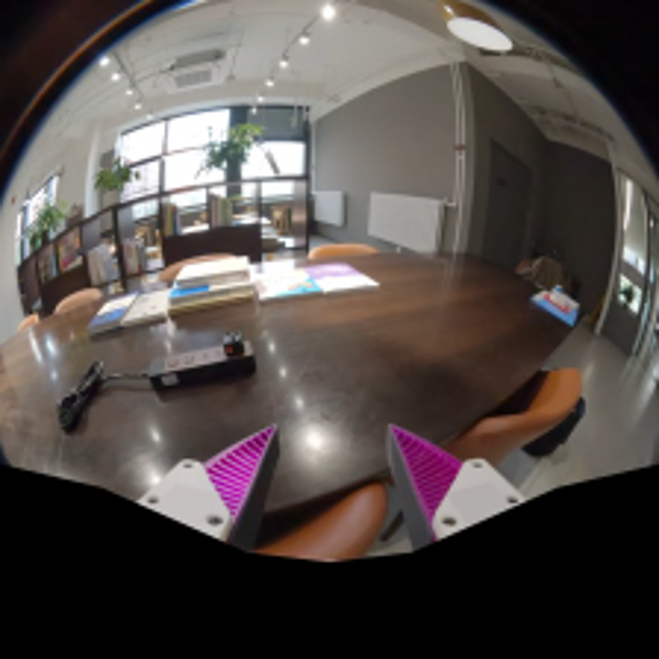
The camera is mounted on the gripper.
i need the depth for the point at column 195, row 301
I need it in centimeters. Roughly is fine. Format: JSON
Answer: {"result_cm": 69}
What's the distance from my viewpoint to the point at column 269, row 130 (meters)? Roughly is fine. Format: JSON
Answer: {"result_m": 4.56}
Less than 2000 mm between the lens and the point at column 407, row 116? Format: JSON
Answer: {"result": false}
